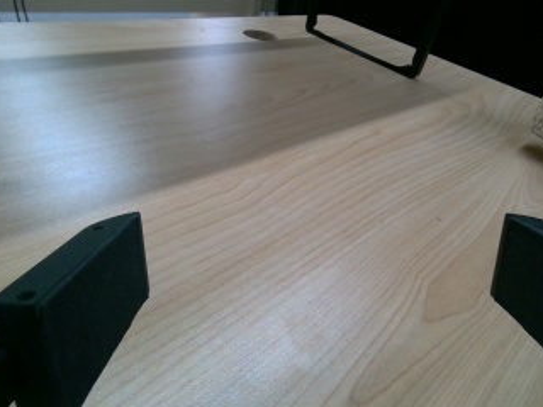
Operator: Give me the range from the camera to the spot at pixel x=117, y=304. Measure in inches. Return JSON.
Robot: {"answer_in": 3}
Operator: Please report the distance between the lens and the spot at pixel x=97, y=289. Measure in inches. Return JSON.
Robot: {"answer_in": 3}
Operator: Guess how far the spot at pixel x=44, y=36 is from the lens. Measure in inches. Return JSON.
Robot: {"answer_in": 16}
